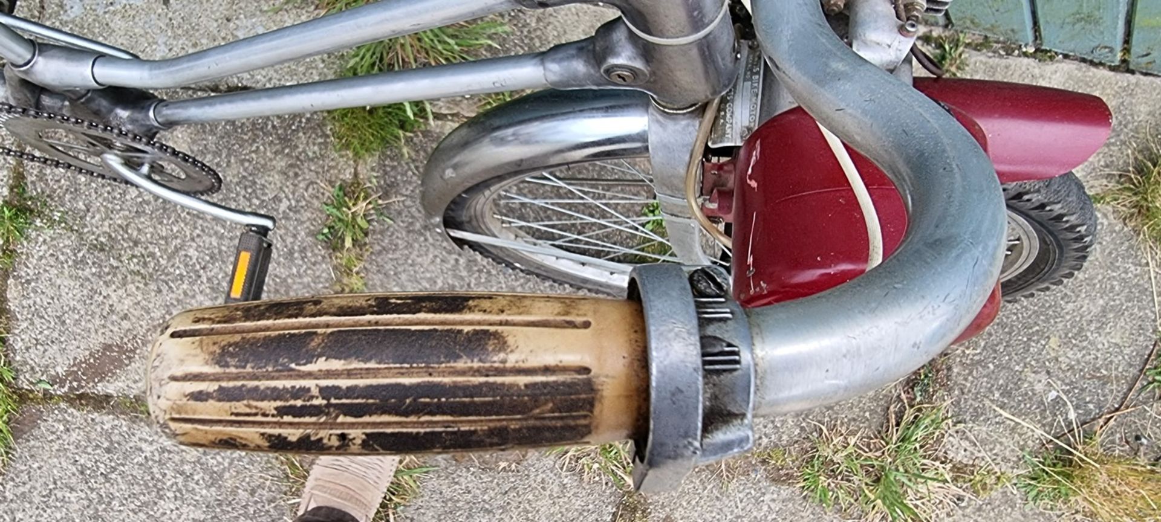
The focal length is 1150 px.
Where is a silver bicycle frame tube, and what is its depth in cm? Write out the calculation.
Location: (363, 92)
Edges: (153, 116), (578, 64)
Size in pixels = √((578 − 153)² + (116 − 64)²) = 428 px
Physical size ≈ 42.0 cm
Depth = focal length × physical size / size in pixels = 1150 × 42.0 / 428 = 112.9 cm
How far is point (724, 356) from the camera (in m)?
0.596
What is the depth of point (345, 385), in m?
0.592
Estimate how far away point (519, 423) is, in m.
0.599
